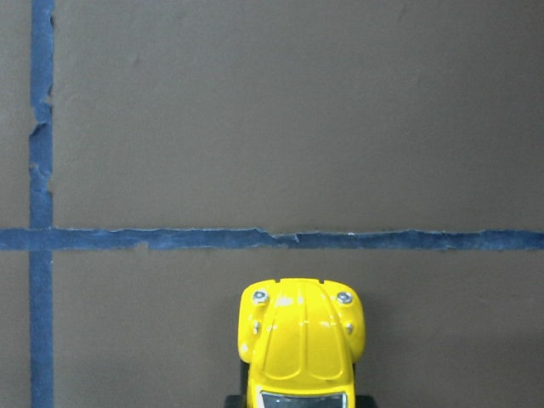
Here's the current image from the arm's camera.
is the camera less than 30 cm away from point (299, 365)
Yes
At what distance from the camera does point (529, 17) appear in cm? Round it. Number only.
19
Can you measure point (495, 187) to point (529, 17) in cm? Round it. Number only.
9
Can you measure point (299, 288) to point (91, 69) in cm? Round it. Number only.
14
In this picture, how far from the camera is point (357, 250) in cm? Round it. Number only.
19
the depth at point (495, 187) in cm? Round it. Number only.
19
